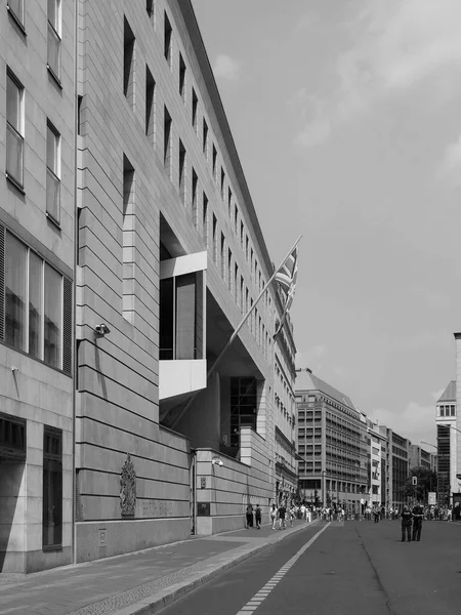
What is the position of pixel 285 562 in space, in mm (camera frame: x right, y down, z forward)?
(1377, 6395, 27031)

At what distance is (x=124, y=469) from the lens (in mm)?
29109

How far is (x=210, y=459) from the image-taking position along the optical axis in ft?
157

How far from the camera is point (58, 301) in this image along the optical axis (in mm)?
23453

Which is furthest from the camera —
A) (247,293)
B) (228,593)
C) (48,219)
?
(247,293)

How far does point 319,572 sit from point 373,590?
478cm

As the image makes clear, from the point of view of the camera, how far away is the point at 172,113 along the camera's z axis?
3872cm

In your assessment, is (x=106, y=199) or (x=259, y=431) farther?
(x=259, y=431)

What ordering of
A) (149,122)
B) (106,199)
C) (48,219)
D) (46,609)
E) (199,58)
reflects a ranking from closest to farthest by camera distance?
(46,609), (48,219), (106,199), (149,122), (199,58)

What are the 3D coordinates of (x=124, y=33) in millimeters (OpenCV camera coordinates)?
(-3105, -8026, 31516)

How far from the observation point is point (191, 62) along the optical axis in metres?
43.9

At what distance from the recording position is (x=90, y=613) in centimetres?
1351

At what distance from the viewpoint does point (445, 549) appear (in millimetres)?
35594

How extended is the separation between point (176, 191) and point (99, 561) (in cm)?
1660

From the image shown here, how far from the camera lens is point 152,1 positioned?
118 feet

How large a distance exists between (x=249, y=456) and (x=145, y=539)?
34.6m

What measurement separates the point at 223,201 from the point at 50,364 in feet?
110

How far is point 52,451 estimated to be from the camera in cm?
2266

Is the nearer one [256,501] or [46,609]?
[46,609]

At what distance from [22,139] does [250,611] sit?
1075 cm

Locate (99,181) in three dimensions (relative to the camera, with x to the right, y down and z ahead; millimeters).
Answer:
(-3266, -3138, 26906)

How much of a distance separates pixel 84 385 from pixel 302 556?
903cm

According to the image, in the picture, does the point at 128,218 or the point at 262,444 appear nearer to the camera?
the point at 128,218
